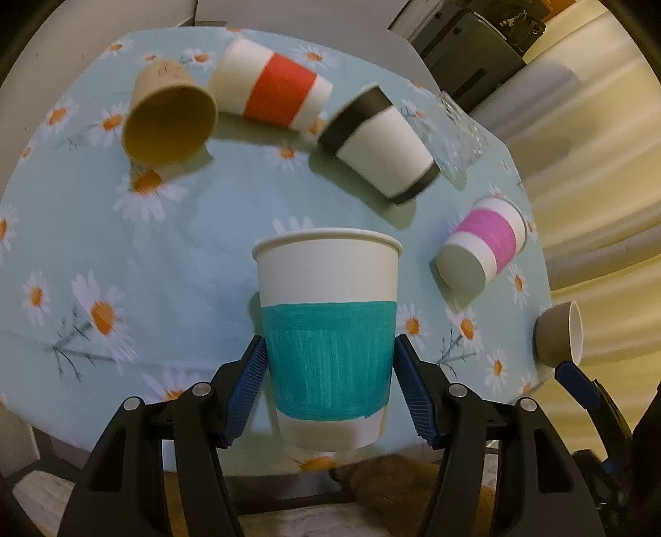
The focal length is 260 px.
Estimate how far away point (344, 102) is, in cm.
24.4
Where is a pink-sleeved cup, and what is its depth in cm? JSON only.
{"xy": [490, 236], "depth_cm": 18.8}
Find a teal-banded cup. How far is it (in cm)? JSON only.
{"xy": [326, 282], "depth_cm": 9.4}
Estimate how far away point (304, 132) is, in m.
0.21
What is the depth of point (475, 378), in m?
0.22
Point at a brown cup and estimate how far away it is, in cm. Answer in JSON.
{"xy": [170, 120], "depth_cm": 13.3}
